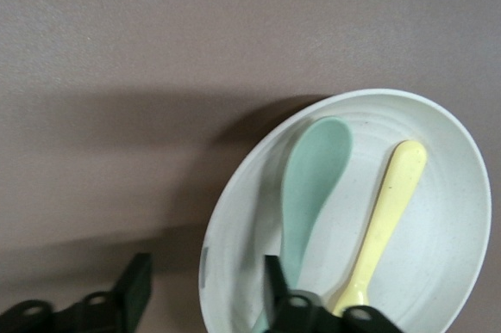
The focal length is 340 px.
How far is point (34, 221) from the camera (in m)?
0.167
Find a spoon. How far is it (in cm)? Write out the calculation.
Location: (320, 154)
Endpoints: (281, 247), (336, 117)
Size in pixels = √((336 - 281)² + (247 - 117)²) = 141 px
Physical size ≈ 8.2 cm
Distance = focal length × physical size / size in pixels = 340 × 8.2 / 141 = 19.8 cm
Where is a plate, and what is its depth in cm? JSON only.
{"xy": [425, 276], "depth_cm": 24.4}
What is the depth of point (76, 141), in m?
0.166
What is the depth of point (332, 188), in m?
0.198
